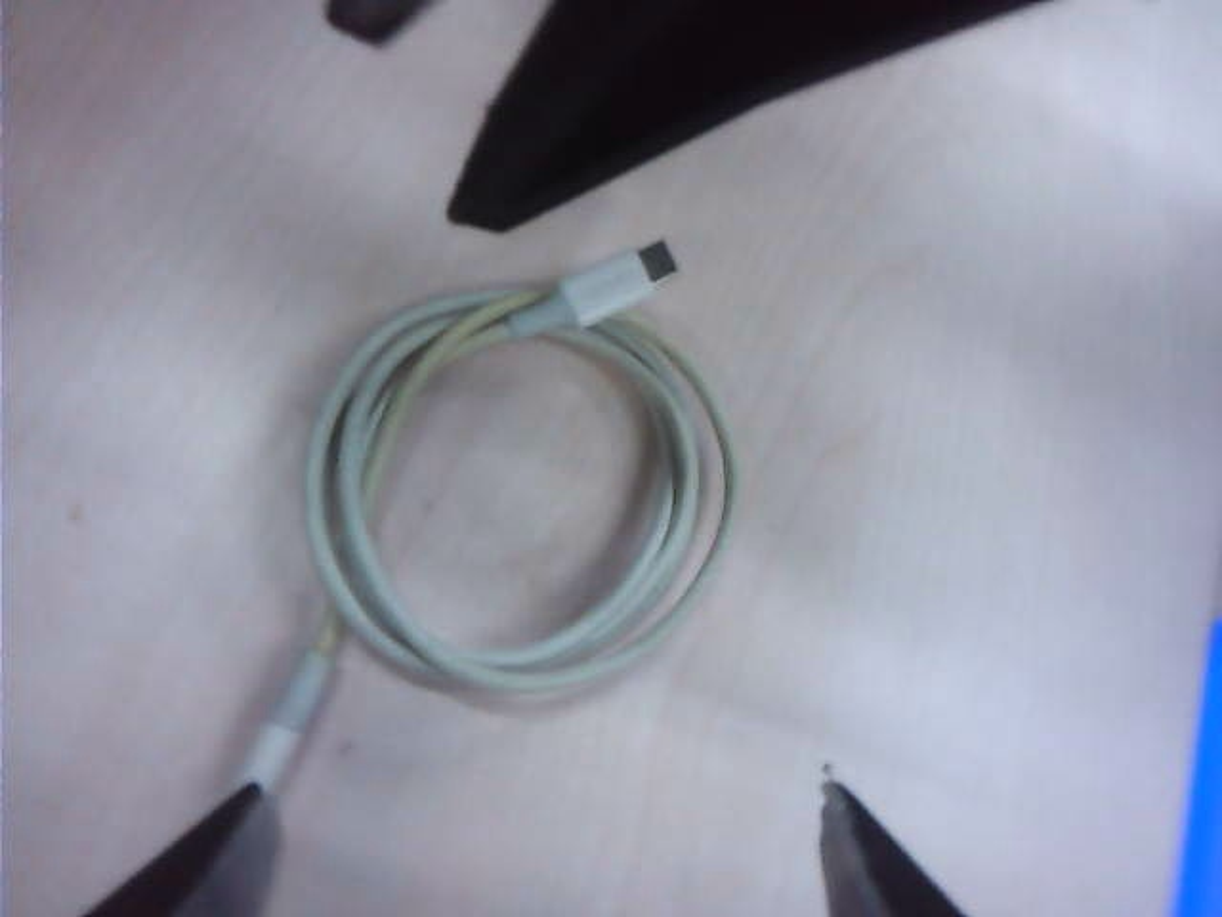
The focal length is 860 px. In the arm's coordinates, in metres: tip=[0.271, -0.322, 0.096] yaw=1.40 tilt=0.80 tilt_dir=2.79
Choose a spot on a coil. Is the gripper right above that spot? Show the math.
Coil: at (516, 488)
Spot straight below the gripper: (502, 767)
Offset right in the image ≈ -0.001 m
Offset up in the image ≈ 0.052 m
Image right, in the arm's axes = (cos(yaw), sin(yaw)) = (cos(1.40), sin(1.40)) = (0.170, 0.985)
Image up, in the arm's axes = (-sin(yaw), cos(yaw)) = (-0.985, 0.170)
Move = offset right × image right + offset up × image up = -0.001 × (0.170, 0.985) + 0.052 × (-0.985, 0.170) = (-0.051, 0.008) m
Target = tip + move = (0.271, -0.322) + (-0.051, 0.008) = (0.220, -0.314) m
Length of the move = √((-0.051)² + 0.008²) = 0.052 m
Lined up (within 0.02 m)? 0.052 ≥ 0.02, so no
